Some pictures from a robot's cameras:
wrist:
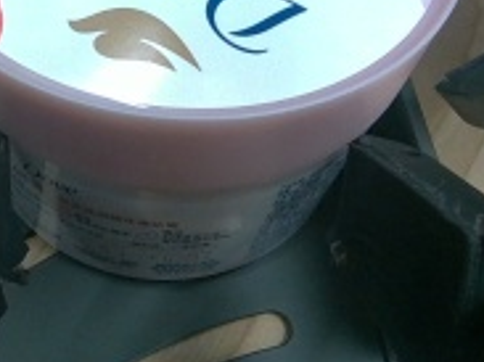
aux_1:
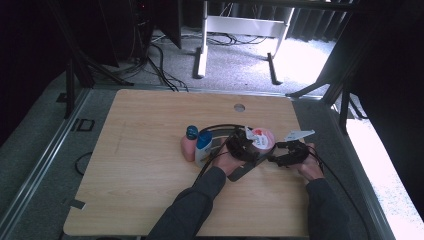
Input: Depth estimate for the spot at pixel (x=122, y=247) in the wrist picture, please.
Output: Approximately 4.1 inches.
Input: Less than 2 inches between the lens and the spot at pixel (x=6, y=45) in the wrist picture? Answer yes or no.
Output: No.
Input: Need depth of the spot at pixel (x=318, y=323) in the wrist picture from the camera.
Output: Approximately 5.5 inches.
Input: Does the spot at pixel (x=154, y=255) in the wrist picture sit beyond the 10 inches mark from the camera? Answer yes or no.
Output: No.
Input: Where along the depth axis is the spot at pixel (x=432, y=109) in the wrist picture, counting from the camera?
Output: Approximately 7.0 inches.
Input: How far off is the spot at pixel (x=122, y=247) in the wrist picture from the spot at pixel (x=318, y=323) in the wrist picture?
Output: Approximately 2.3 inches.
